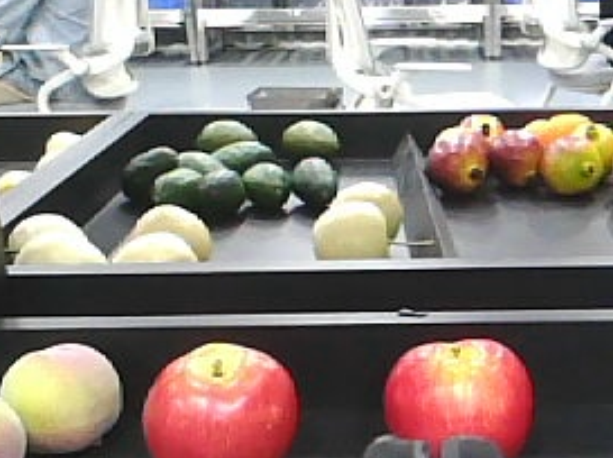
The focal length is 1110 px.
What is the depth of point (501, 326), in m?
0.810
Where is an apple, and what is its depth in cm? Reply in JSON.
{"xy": [223, 407], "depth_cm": 68.3}
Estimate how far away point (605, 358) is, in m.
0.818
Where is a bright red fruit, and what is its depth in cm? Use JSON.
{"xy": [447, 389], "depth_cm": 69.7}
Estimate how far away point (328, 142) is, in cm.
151.3
